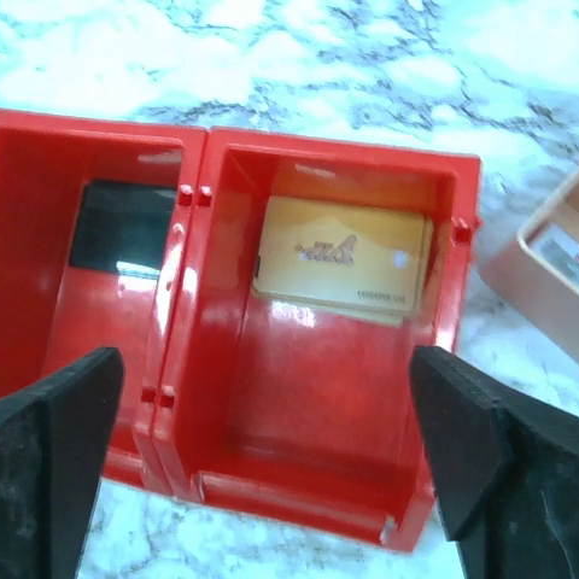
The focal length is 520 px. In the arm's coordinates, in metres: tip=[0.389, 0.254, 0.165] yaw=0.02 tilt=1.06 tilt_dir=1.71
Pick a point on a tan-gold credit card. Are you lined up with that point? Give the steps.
Tan-gold credit card: at (341, 252)
Going straight down, the gripper lands at: (328, 370)
Offset right in the image ≈ 0.010 m
Offset up in the image ≈ 0.064 m
Image right, in the arm's axes = (cos(yaw), sin(yaw)) = (cos(0.02), sin(0.02)) = (1.000, 0.020)
Image up, in the arm's axes = (-sin(yaw), cos(yaw)) = (-0.020, 1.000)
Move = offset right × image right + offset up × image up = 0.010 × (1.000, 0.020) + 0.064 × (-0.020, 1.000) = (0.009, 0.064) m
New position = tip + move = (0.389, 0.254) + (0.009, 0.064) = (0.398, 0.318) m
Length of the move = √(0.009² + 0.064²) = 0.065 m
Lined up (within 0.02 m)? 0.065 ≥ 0.02, so no
